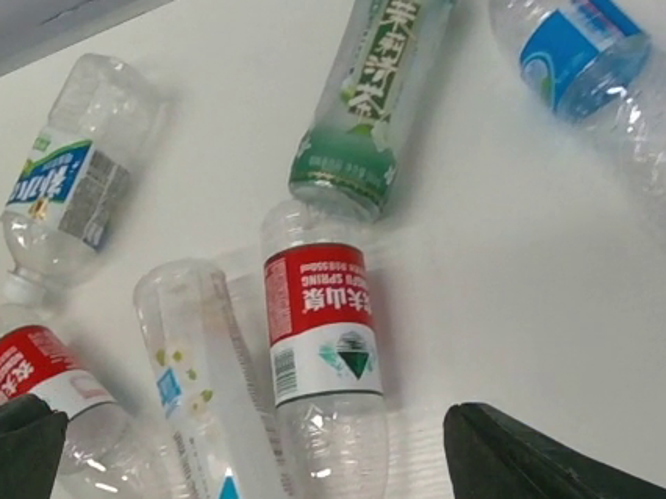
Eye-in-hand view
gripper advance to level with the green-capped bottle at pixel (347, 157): 25.2 centimeters
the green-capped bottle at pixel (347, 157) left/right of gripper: right
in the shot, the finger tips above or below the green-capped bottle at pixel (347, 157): below
